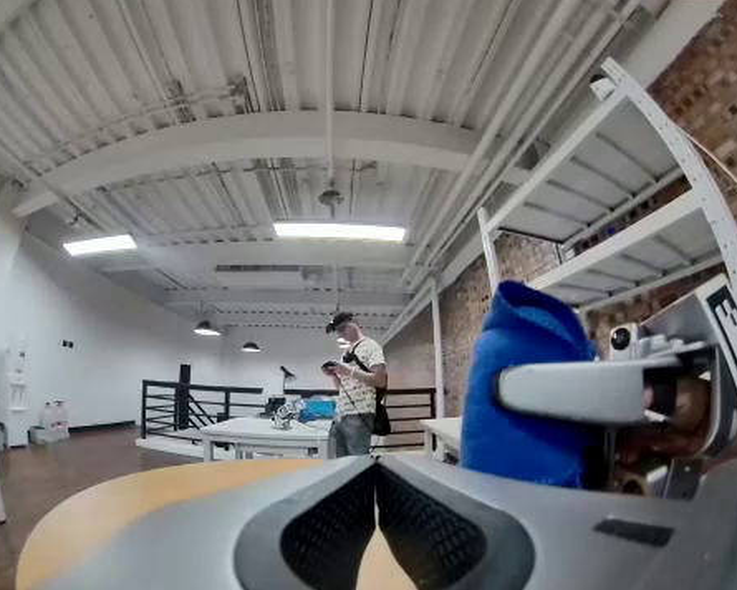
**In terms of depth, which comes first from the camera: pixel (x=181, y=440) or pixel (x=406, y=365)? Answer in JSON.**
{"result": "pixel (x=181, y=440)"}

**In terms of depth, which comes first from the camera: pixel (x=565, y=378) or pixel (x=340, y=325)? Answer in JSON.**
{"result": "pixel (x=565, y=378)"}

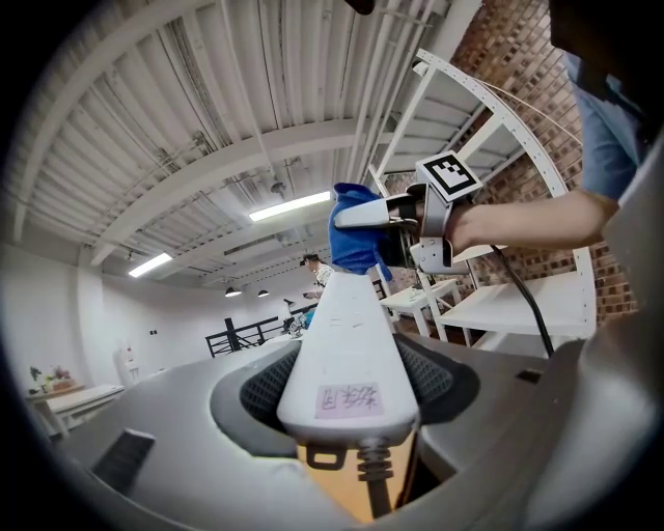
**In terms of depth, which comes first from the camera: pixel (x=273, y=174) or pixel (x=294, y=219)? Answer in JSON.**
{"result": "pixel (x=273, y=174)"}

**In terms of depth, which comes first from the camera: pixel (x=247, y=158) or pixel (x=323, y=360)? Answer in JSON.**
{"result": "pixel (x=323, y=360)"}

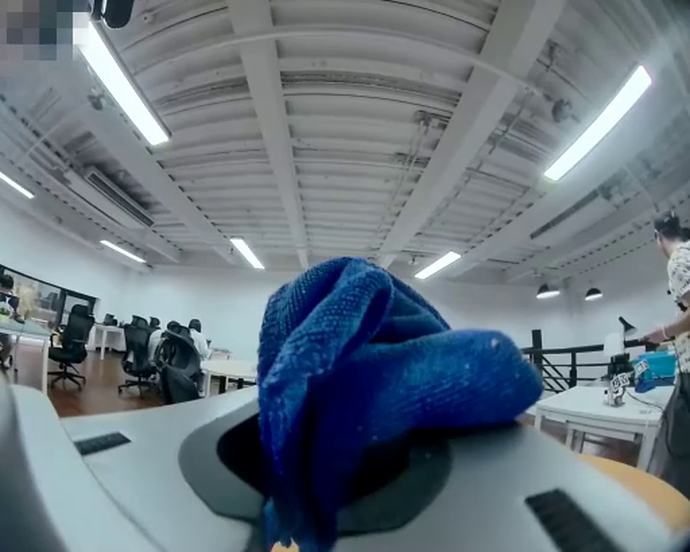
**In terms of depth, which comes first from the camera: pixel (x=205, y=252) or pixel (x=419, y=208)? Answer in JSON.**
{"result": "pixel (x=419, y=208)"}

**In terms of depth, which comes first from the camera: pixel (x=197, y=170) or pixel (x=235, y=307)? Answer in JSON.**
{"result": "pixel (x=197, y=170)"}

